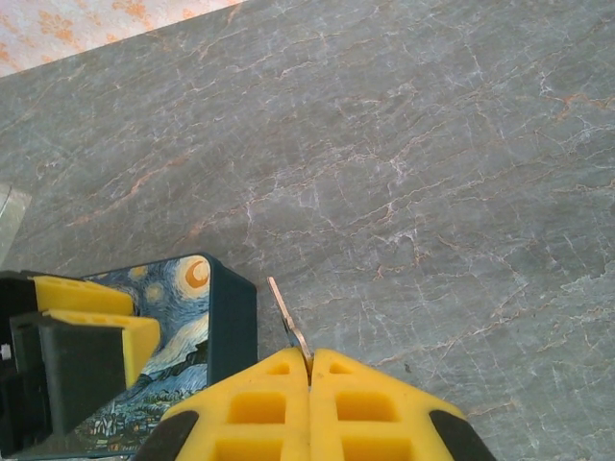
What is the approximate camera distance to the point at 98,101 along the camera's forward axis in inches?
20.84

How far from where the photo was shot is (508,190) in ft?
0.979

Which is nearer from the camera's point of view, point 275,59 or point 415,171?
point 415,171

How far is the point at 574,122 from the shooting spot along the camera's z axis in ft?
0.997

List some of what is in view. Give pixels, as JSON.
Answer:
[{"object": "key", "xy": [289, 323]}]

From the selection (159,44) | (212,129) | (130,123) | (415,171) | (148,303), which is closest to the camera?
(148,303)

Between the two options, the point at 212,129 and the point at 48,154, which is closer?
the point at 212,129

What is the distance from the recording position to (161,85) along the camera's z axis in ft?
1.628

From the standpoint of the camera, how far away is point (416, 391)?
7.0 cm

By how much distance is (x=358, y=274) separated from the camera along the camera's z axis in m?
0.311

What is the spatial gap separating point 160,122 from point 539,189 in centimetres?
41.9

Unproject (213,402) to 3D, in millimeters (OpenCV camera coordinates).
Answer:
(-18, 32, 67)

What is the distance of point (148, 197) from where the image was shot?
1.383ft

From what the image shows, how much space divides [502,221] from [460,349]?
0.341 feet

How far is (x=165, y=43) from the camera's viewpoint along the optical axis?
21.00 inches

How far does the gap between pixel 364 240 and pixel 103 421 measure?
230 millimetres

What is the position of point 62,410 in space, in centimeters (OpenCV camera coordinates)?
(-12.2, 9.0, 18.2)

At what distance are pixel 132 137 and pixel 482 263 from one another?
42.8 centimetres
